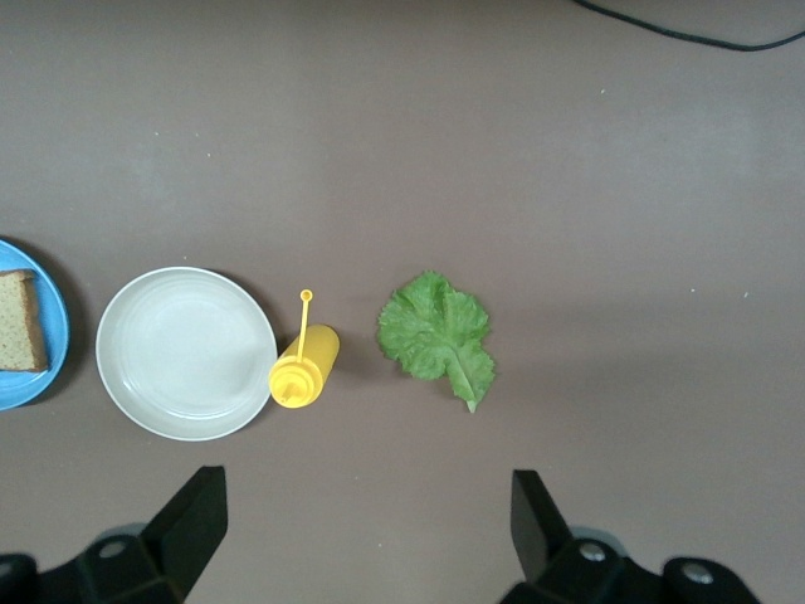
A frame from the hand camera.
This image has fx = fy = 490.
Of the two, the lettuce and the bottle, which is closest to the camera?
the bottle

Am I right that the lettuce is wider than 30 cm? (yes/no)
no

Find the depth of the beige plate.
about 55.3 cm

